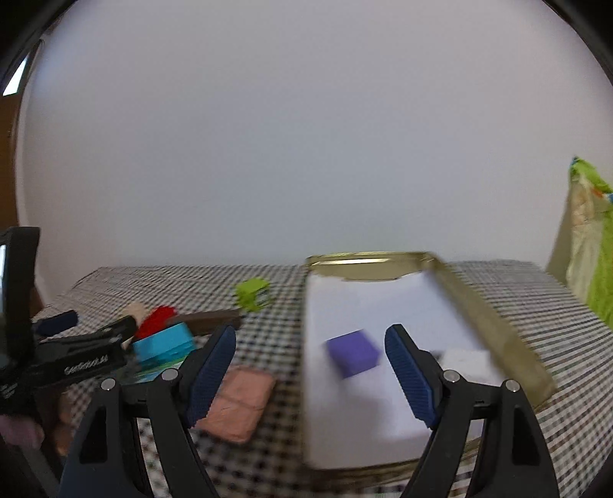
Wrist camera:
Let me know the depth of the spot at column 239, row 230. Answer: 43.8 cm
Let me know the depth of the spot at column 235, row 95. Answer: 33.1 cm
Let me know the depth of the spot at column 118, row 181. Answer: 41.8 cm
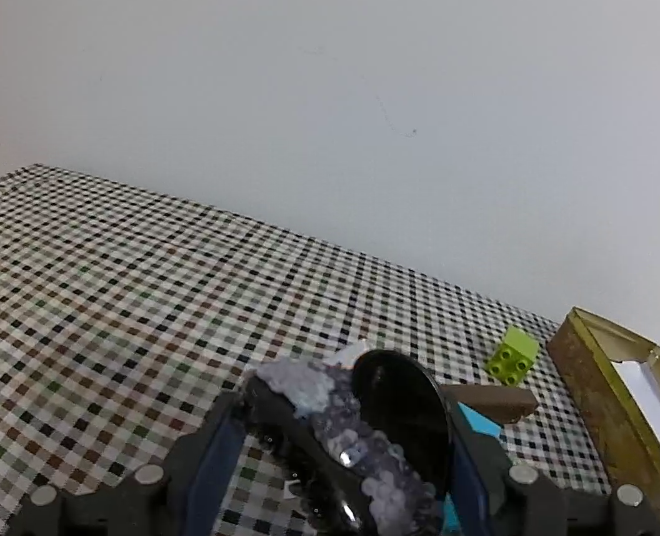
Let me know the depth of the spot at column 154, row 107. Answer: 34.5 cm
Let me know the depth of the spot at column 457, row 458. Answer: 8.6 cm
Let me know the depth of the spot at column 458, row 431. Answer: 9.0 cm
